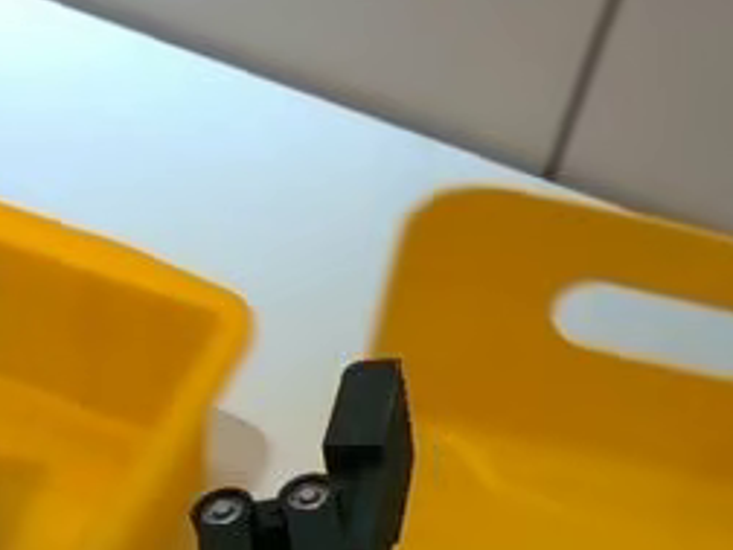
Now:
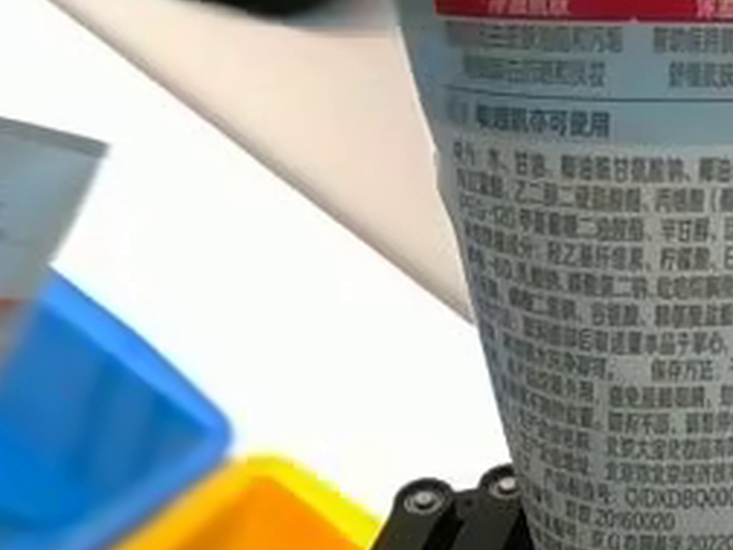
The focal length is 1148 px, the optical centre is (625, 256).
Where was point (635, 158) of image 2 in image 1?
out of view
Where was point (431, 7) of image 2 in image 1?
moved
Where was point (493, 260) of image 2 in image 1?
moved
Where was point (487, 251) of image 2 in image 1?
moved
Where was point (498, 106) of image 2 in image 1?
moved
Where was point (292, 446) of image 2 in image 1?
out of view
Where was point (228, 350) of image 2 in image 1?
out of view
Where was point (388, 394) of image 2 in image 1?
out of view
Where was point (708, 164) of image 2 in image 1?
out of view
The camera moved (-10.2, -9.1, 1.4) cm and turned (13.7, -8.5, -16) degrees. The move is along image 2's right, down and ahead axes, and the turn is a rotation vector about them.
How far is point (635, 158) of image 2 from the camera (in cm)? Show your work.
Match in image 1: out of view, so can't triangulate
Estimated depth ≈ 9.4 cm
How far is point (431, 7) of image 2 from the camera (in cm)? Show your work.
Match in image 1: it moved, so can't triangulate
Estimated depth ≈ 9.0 cm
